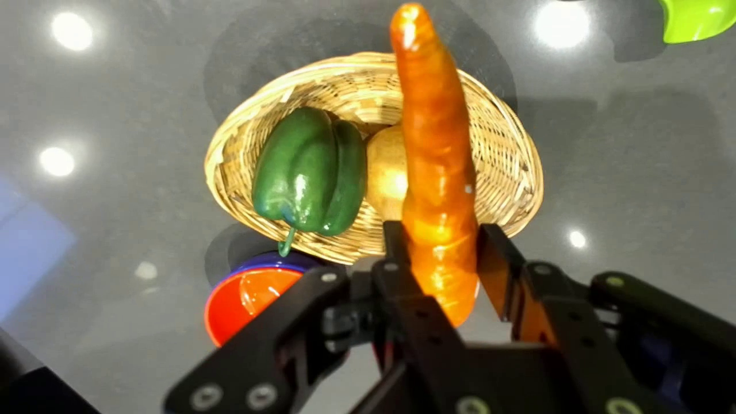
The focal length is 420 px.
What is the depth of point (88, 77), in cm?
33.2
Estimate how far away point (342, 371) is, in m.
0.538
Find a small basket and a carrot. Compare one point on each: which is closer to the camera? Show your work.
Small basket: pixel (351, 95), depth ≈ 32.3 cm
Carrot: pixel (437, 155), depth ≈ 14.9 cm
Comparison: 14.9 < 32.3
Closer to the camera: carrot
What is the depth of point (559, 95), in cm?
33.9
